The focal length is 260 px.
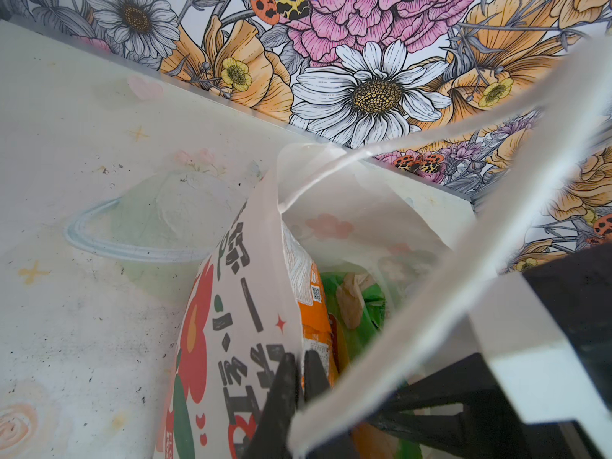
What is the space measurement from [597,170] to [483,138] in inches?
11.36

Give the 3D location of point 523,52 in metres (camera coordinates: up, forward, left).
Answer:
(0.310, 0.479, -0.405)

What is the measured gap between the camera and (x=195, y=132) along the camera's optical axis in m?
0.438

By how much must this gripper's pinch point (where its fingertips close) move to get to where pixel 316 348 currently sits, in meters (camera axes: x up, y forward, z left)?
(-0.029, 0.087, -0.010)

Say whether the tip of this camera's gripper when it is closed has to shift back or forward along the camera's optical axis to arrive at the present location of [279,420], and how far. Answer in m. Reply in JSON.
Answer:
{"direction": "back", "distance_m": 0.030}

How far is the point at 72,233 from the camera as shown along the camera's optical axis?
0.986ft

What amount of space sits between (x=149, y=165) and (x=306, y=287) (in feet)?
1.079

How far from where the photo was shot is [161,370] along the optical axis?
29.3 centimetres

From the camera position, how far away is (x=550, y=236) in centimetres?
72.3

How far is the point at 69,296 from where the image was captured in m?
0.278

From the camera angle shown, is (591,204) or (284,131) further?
(591,204)

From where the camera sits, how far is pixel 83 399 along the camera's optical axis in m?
0.255

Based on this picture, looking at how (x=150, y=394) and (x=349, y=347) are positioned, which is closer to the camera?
(x=349, y=347)

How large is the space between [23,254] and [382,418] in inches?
14.90

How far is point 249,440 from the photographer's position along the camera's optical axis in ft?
0.344

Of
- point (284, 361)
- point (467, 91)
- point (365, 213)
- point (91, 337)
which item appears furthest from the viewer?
point (467, 91)

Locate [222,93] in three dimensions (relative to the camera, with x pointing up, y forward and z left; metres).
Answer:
(0.263, 0.519, 0.173)

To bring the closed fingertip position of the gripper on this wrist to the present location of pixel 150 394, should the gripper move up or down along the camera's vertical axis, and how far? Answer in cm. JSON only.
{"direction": "down", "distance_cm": 11.9}

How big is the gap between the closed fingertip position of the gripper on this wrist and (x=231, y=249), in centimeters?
6.8

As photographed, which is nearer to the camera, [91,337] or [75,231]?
[91,337]

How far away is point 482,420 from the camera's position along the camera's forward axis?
0.469ft

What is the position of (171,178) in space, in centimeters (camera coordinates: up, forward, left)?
(7.3, 38.6, 20.4)

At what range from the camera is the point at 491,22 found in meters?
0.432

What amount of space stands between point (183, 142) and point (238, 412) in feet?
1.345

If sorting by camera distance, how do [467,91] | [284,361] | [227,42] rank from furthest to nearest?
[467,91] > [227,42] > [284,361]

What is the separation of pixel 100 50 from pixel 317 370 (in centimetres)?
59.4

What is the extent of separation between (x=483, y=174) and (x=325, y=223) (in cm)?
80.2
